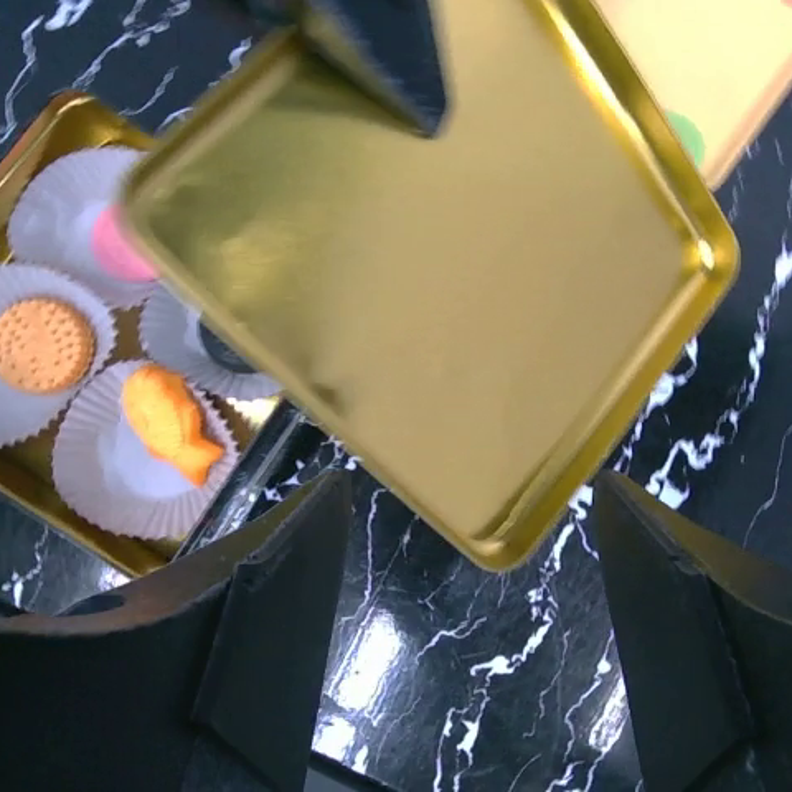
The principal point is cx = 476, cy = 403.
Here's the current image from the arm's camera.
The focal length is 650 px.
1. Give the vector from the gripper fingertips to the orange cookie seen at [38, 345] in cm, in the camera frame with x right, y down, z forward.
(-21.4, -4.8, 16.6)
